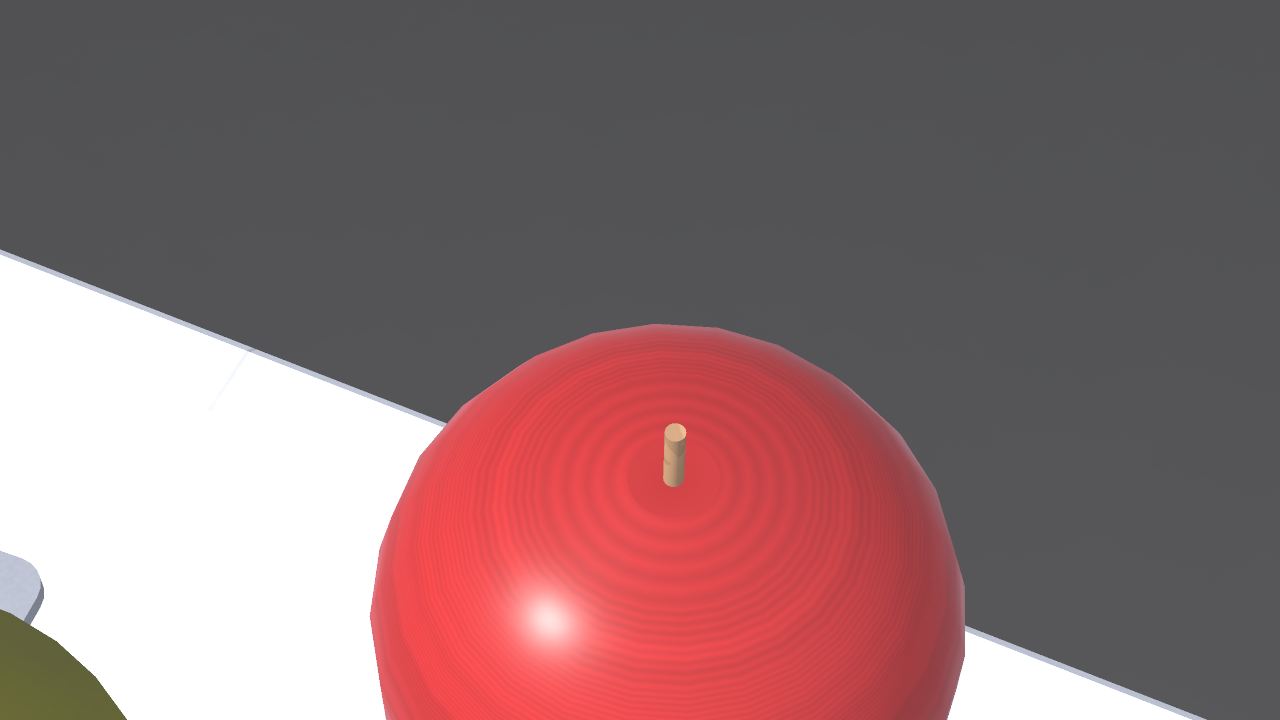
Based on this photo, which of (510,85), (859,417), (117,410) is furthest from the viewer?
(510,85)

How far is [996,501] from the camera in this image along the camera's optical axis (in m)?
1.190

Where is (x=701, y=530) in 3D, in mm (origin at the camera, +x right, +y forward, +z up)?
(7, 296, -20)

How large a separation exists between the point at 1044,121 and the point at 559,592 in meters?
1.059

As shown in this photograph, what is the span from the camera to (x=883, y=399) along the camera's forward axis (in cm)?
122.2

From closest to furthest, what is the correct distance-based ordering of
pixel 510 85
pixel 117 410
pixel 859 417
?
1. pixel 859 417
2. pixel 117 410
3. pixel 510 85

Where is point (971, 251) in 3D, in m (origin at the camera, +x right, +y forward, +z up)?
(0.168, 1.272, 0.055)

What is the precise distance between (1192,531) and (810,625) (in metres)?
0.920

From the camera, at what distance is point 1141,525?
1184 mm

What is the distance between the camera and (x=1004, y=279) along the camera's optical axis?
4.142ft

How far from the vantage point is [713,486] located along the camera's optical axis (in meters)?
0.299

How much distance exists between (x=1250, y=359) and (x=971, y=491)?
16.2cm

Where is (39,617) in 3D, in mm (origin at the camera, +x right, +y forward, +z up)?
(-88, 368, -38)

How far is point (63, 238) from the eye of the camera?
1.271 metres

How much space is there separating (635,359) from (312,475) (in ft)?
0.281

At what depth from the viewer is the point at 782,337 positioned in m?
1.241

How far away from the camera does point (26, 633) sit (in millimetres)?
218

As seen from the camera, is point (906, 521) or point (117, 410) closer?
point (906, 521)

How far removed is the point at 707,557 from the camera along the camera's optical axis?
294 mm

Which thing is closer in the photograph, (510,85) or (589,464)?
(589,464)

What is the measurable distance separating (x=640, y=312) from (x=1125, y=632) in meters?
0.284

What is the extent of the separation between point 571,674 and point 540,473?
2.5cm
